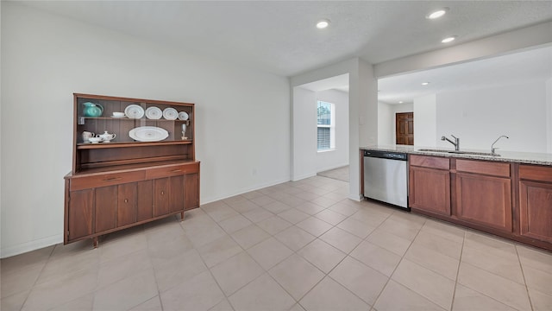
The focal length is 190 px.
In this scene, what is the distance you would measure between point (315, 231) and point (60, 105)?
3.36 metres

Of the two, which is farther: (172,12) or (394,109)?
(394,109)

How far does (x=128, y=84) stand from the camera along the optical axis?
8.63ft

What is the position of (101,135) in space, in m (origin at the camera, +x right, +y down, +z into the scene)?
(-2.16, -0.25, 2.37)

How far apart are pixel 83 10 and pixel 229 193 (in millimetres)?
3094

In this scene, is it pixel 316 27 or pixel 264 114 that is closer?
pixel 316 27

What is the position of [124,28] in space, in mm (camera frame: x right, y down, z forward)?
(-1941, -1631, 2459)

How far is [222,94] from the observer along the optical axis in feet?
11.6

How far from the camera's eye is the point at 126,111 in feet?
8.23

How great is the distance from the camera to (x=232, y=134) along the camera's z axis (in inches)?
147

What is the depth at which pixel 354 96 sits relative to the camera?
3.41 metres

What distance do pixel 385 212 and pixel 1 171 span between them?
4697mm

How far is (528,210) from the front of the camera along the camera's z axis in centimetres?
206

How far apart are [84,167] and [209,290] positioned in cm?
219

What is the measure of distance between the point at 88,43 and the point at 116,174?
1672 millimetres

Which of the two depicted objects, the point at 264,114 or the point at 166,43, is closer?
the point at 166,43

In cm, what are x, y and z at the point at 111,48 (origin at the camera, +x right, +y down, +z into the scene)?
(-214, -139, 250)

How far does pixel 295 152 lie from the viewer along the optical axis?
4836mm

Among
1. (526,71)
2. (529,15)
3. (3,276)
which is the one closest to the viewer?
(3,276)

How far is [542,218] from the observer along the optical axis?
1.97 metres

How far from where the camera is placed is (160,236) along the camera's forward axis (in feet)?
7.72

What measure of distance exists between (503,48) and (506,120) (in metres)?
4.55

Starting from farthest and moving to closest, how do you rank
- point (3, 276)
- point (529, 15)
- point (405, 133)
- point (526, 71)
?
point (405, 133) → point (526, 71) → point (529, 15) → point (3, 276)
